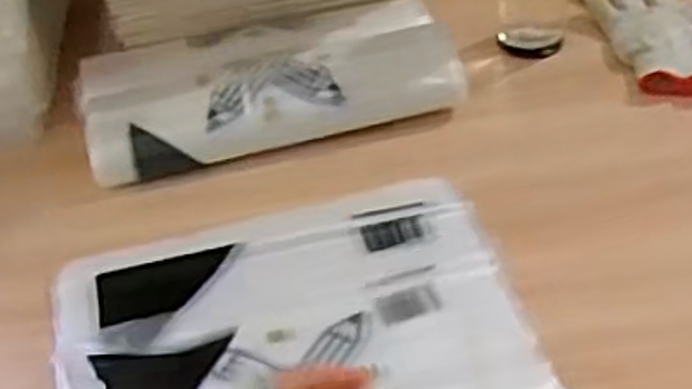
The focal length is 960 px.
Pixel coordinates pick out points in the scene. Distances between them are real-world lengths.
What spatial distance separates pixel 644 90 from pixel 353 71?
27.0 cm

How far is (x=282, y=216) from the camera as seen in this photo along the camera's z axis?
2.628ft

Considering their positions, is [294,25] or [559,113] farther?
[294,25]

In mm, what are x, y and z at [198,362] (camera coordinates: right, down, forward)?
(-105, 119, 683)

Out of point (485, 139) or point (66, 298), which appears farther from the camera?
point (485, 139)

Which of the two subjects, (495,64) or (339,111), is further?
(495,64)

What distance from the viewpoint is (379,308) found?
0.72m

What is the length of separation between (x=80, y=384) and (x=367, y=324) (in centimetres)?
20.7

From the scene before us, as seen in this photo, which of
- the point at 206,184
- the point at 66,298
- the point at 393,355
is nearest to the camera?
the point at 393,355

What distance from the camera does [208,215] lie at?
821 mm

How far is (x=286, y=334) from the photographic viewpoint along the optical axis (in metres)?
0.71

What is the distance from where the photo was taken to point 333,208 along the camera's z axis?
80.0 cm

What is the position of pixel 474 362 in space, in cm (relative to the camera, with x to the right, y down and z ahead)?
(8.7, 11.4, 65.8)

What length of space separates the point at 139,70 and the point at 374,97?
24.1 centimetres

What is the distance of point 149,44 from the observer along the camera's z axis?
3.163 feet

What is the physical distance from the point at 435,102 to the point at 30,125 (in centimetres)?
39.1

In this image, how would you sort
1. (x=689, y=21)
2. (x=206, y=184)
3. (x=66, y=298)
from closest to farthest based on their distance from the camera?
(x=66, y=298) < (x=206, y=184) < (x=689, y=21)

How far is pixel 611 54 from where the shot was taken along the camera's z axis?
949 mm

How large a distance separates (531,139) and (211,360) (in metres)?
0.38

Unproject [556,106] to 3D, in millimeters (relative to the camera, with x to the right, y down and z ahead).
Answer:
(197, -83, 906)

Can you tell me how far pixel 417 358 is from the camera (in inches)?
26.29

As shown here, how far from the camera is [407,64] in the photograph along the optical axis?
2.938 feet

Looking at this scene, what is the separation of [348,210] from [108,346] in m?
0.23
